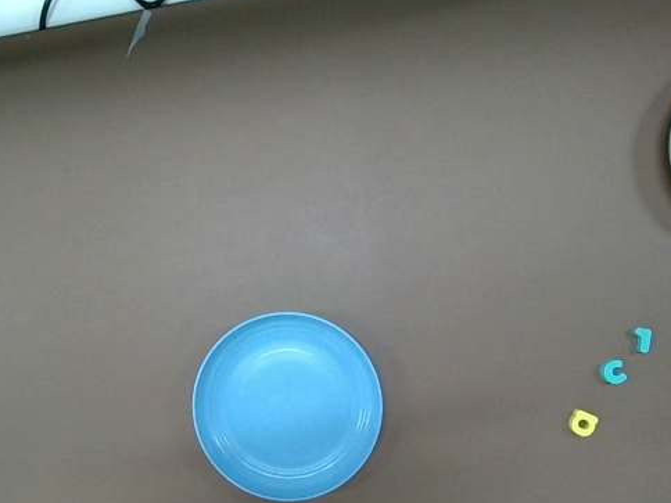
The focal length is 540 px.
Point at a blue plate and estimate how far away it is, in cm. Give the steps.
Location: (287, 390)
Endpoints: (193, 406), (381, 406)
Size in pixels = 381 - 193 = 188 px
Physical size ≈ 19.7 cm
Depth = focal length · physical size / size in pixels = 540 · 19.7 / 188 = 56.6 cm
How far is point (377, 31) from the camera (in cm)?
56.9
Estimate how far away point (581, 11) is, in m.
0.557
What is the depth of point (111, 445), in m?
0.590
